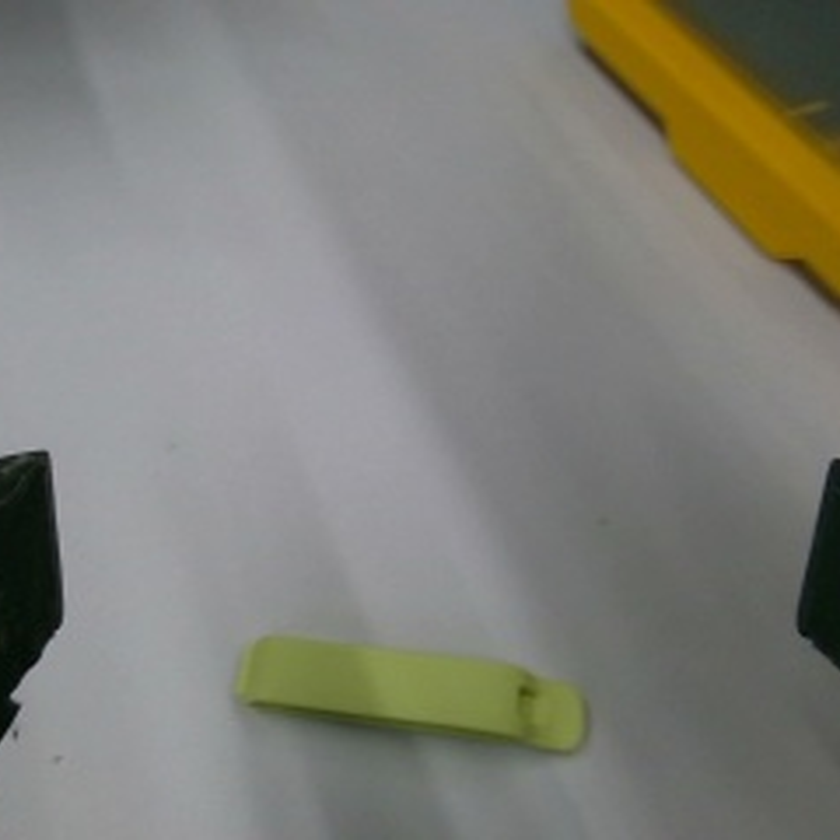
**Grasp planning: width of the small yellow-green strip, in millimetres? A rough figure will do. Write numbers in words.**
fourteen millimetres

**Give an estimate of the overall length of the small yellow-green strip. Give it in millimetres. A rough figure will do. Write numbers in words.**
sixty-eight millimetres

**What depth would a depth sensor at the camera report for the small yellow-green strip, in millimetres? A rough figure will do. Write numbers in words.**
one hundred forty-six millimetres

